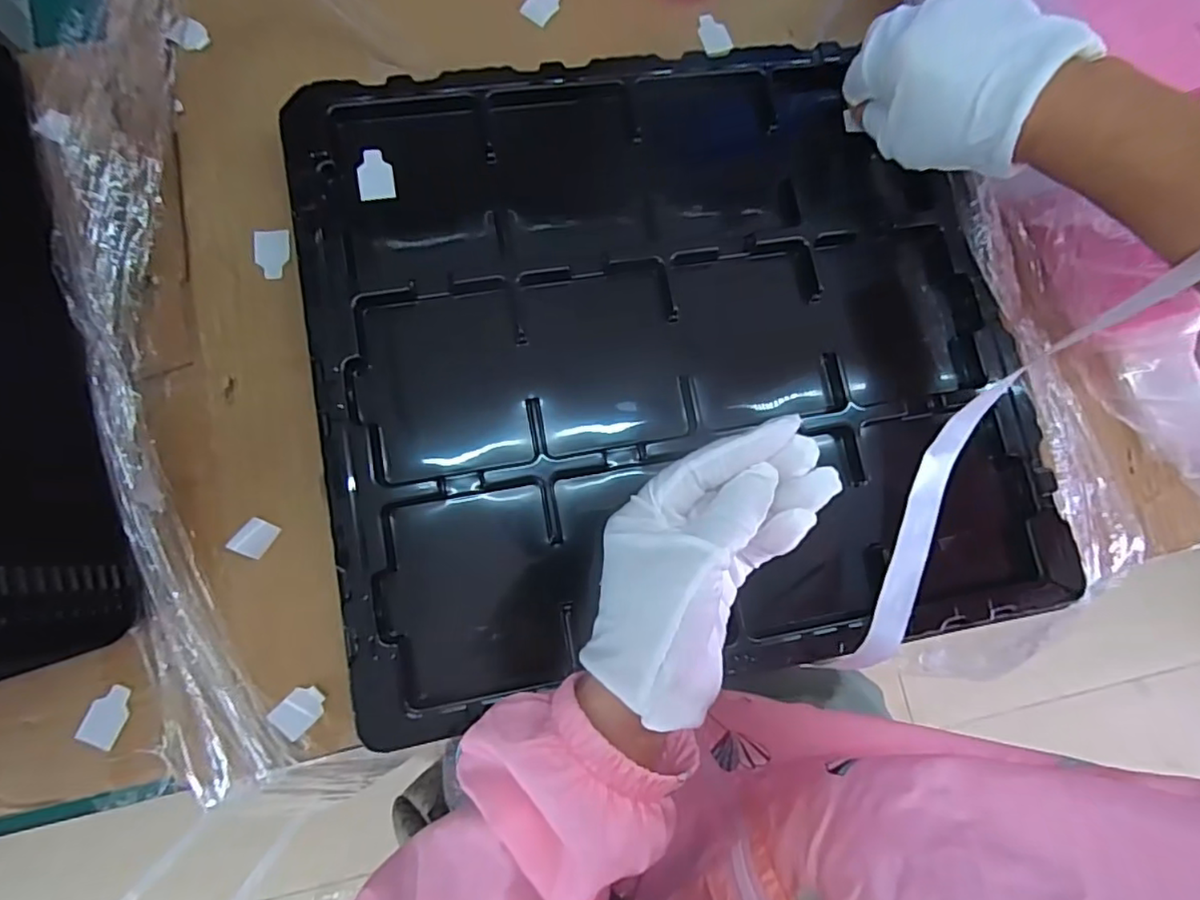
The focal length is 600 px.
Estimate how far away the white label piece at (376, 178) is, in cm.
32.1
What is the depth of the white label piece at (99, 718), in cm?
28.4
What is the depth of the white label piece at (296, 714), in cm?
28.4
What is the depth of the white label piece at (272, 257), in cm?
32.6
